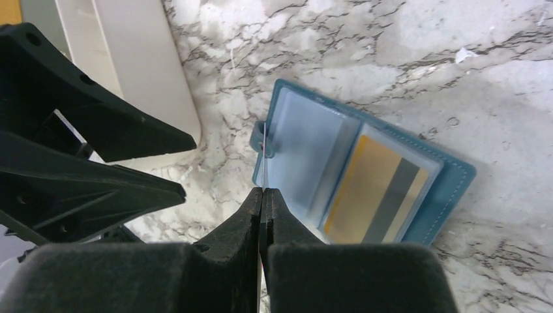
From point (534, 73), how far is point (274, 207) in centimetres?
14.7

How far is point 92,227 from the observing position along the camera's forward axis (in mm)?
173

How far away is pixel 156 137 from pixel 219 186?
13.0cm

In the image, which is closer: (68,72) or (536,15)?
(536,15)

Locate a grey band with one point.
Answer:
(392, 197)

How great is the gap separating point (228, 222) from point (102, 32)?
0.27 meters

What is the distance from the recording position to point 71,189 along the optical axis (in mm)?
156

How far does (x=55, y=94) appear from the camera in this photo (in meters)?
0.17

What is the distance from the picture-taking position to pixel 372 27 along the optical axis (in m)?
0.19

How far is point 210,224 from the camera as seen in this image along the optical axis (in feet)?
1.13

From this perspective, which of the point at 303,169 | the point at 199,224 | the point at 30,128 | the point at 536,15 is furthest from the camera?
the point at 199,224

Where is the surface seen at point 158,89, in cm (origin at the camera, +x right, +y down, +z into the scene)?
(-12.5, -7.2, 29.2)

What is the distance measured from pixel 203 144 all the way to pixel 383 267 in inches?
12.34

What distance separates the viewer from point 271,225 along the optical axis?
9.3cm

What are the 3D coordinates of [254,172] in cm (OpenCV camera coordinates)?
(-2.3, 1.4, 27.4)

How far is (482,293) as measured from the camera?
0.556 feet

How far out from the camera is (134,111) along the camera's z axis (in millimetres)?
191

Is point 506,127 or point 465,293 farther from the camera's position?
point 465,293
